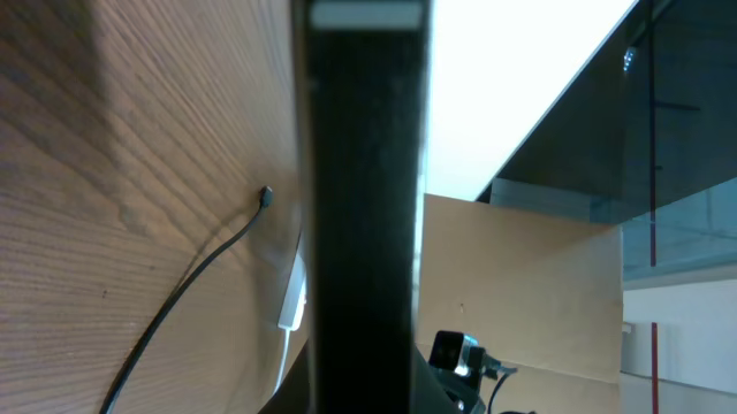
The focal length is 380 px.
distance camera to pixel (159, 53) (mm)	209
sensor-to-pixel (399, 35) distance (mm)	43
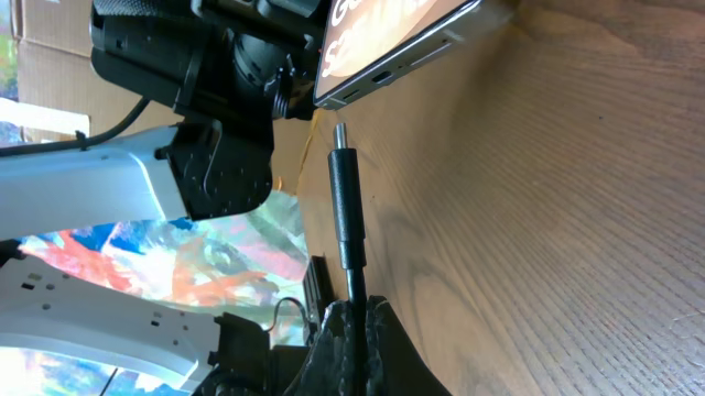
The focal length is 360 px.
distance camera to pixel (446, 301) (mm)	285
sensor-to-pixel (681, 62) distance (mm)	162
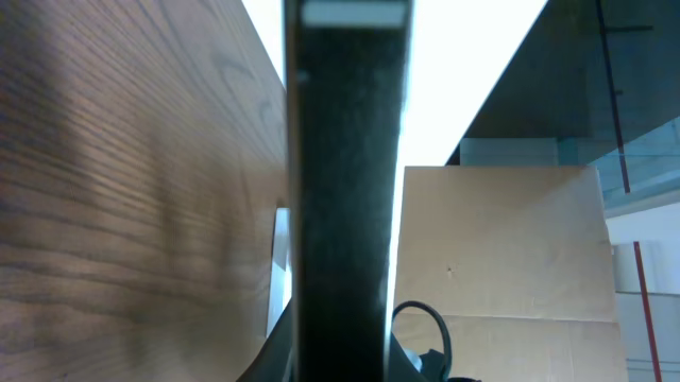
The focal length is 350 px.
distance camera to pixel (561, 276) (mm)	870
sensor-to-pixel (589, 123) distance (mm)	2510
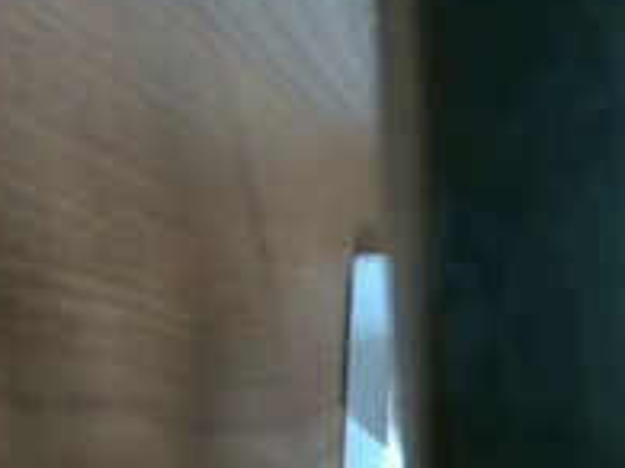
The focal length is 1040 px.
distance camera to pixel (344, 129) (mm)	576
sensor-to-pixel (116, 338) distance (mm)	352
